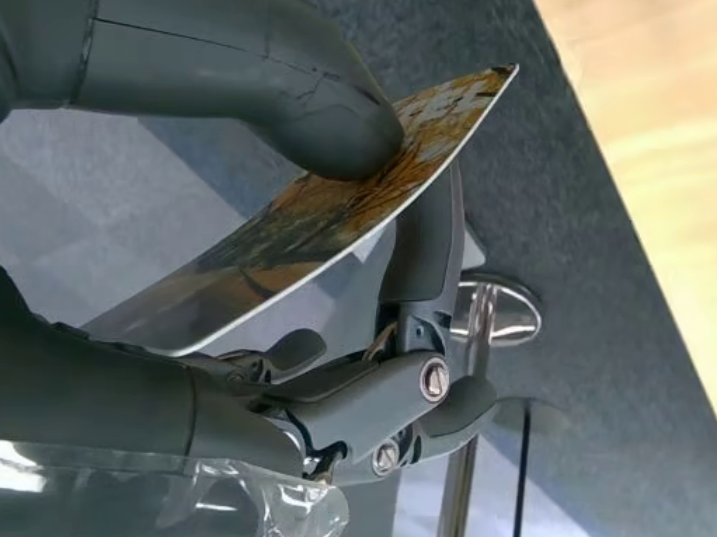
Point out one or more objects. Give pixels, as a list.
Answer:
- card (341, 209)

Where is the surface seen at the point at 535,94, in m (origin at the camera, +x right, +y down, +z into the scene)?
(0.330, -0.325, 1.109)

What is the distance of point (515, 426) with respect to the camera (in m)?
2.322

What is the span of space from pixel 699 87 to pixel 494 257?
132.1 cm

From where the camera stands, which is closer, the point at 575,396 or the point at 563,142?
the point at 563,142

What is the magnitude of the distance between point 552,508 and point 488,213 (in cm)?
207.4

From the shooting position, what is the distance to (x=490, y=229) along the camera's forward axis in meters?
1.452

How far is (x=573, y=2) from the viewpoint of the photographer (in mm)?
217

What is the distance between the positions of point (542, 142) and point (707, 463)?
1.655 m

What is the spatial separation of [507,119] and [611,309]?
2.242ft

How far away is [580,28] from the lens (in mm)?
225

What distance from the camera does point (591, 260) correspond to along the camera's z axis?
1446mm

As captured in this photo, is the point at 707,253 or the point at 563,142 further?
the point at 563,142

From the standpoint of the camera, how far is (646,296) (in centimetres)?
150.3

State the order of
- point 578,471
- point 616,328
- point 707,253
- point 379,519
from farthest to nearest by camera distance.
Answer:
point 578,471 → point 616,328 → point 379,519 → point 707,253

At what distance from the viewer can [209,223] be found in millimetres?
1722

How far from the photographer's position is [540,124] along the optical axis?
1.157 m

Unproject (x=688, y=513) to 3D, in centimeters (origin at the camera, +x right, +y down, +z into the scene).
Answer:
(143.9, 107.0, 261.4)
